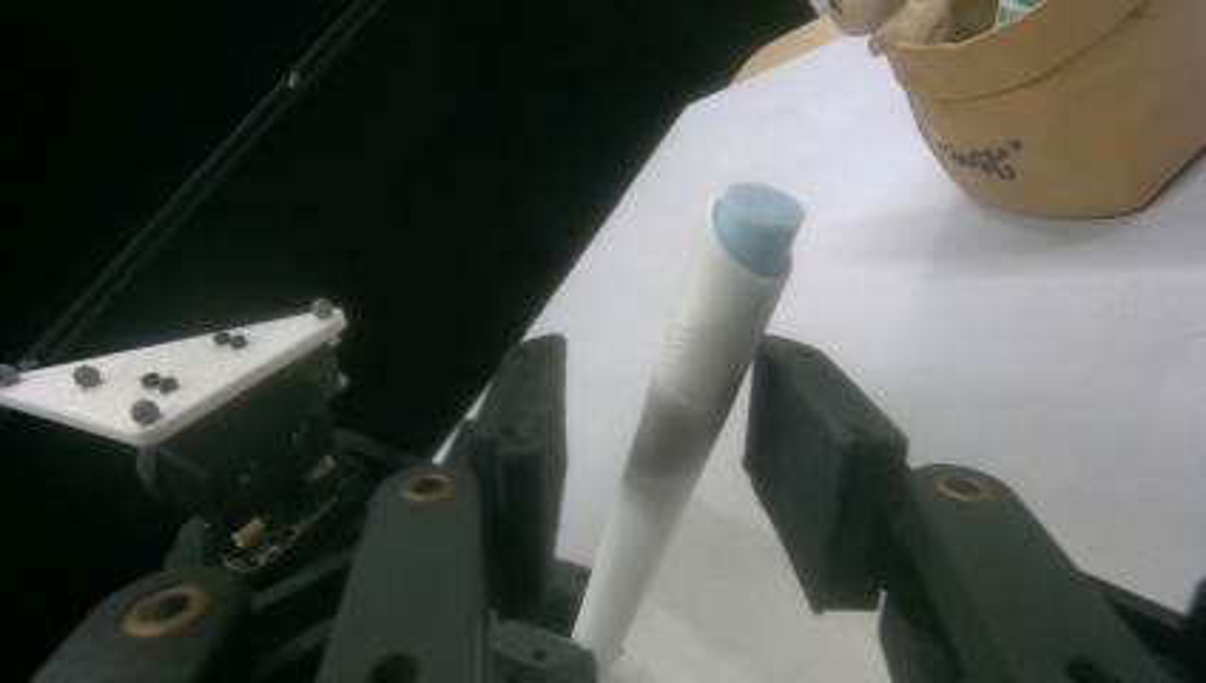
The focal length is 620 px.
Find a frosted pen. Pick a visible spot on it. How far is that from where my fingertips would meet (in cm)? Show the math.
Where the fingertips would meet: pixel (650, 377), depth ≈ 11.2 cm
Frosted pen: pixel (738, 274), depth ≈ 7.9 cm
Forward = object depth - fingertip depth = 7.9 - 11.2 = -3.3 cm
Right of the fingertips ≈ 0.9 cm
Down from the fingertips ≈ -1.5 cm
Distance = √(forward² + right² + down²) = √((-3.3)² + 0.9² + (-1.5)²) = 3.7 cm
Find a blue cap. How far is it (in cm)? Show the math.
Position in the image: (755, 212)
Edges: (714, 215), (793, 240)
Span in the image = √((793 - 714)² + (240 - 215)²) = 83 px
Actual span ≈ 1.0 cm
Distance = focal length · actual span / span in the image = 620 · 1.0 / 83 = 7.5 cm
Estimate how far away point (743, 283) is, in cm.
8.0
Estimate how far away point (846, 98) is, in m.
0.367
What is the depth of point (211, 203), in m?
1.063
